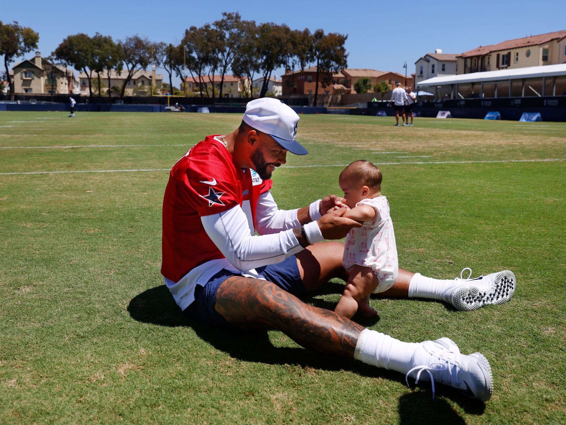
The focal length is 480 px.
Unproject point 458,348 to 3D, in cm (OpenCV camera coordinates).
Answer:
(85, 66, 234)

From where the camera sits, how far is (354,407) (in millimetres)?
2118

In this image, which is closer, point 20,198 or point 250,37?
point 20,198

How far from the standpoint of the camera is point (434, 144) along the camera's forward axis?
14098 mm

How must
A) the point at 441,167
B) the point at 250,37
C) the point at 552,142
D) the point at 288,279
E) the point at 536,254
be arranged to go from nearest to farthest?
the point at 288,279 < the point at 536,254 < the point at 441,167 < the point at 552,142 < the point at 250,37

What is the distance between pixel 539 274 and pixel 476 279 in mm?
808

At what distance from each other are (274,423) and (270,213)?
1715mm

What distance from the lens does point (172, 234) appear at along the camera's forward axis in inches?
111

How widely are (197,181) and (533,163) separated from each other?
922 centimetres

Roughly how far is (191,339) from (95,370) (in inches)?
21.6

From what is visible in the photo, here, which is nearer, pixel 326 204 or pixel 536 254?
pixel 326 204

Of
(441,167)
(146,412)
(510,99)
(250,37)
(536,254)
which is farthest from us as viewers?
(250,37)

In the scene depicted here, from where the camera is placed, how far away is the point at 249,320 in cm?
256

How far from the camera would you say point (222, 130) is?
20.5 m

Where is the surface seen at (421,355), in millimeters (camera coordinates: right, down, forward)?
(658, 681, 2286)

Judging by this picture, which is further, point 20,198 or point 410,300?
point 20,198

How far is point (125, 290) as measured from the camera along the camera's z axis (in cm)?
343

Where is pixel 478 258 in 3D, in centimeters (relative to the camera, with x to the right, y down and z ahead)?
(168, 40, 412)

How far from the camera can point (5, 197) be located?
6.41 meters

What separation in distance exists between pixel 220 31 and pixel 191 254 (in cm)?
8208

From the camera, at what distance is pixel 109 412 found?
2046 mm

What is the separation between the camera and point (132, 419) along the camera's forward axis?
200 cm

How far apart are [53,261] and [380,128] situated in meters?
20.2
